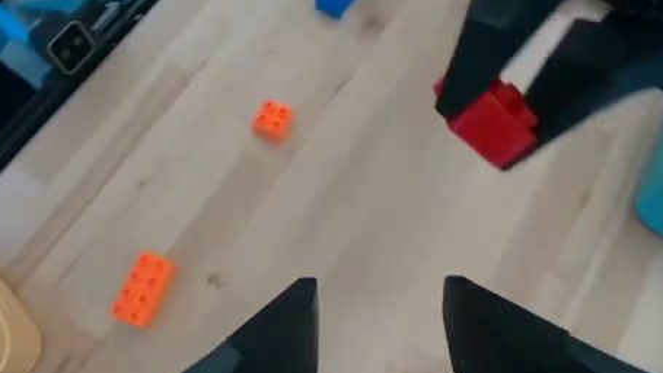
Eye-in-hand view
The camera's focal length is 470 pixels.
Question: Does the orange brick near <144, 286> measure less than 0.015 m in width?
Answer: no

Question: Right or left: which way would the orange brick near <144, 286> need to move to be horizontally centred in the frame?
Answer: right

